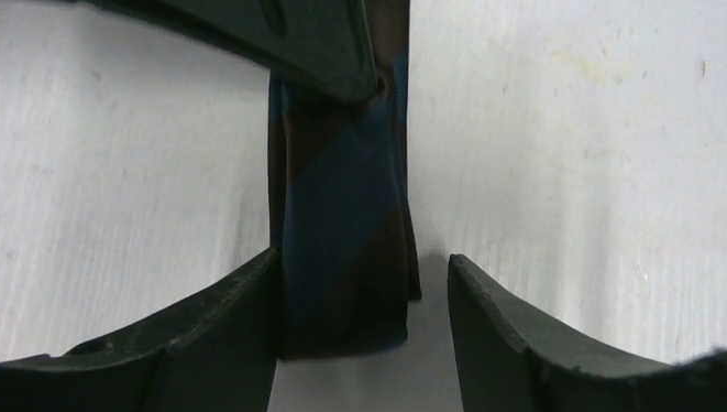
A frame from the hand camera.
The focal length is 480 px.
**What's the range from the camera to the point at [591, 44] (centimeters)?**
17.0 centimeters.

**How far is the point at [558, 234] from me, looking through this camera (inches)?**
It's 6.3 inches away.

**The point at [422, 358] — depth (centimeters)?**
The point at [422, 358] sits about 15.2 centimeters away.

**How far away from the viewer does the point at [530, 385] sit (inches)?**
The point at [530, 385] sits about 2.5 inches away.

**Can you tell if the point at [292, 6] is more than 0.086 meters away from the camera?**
Yep.

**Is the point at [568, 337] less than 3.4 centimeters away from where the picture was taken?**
Nope.

